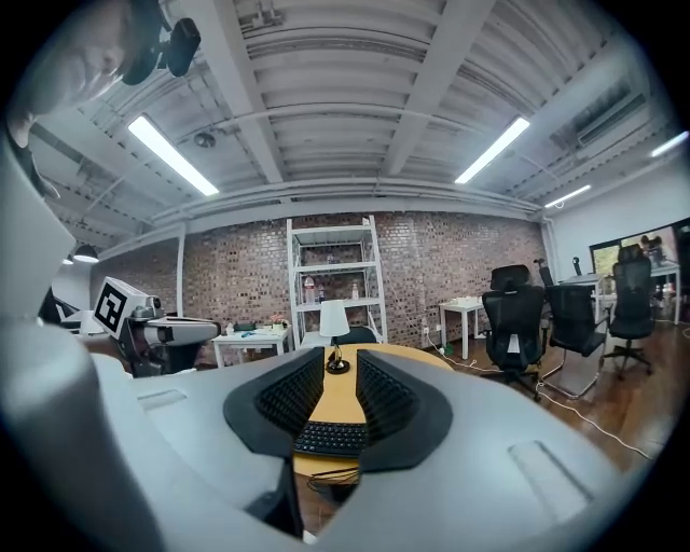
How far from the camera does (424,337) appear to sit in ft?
7.679

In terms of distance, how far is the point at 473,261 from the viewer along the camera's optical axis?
2.564 metres

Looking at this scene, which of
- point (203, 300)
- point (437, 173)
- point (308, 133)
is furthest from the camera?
point (437, 173)

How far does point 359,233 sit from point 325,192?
84.3 cm

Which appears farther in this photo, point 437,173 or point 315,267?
point 437,173

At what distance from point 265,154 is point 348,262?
5.697 feet

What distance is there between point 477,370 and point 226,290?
363.7 cm

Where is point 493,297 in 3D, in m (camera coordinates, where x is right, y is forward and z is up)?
(1.215, 1.042, -0.225)

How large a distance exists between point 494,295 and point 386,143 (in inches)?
84.74

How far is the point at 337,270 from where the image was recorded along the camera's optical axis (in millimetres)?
2276

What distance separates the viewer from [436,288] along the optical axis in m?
2.456

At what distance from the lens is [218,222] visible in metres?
2.288

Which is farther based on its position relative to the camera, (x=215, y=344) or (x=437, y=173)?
(x=437, y=173)

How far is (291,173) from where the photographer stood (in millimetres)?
2237

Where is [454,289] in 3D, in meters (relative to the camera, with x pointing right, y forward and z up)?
(1.891, 2.473, -0.344)

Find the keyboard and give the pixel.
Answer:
[329,437]

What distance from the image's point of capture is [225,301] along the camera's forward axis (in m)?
2.176

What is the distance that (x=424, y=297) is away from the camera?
2.426 metres
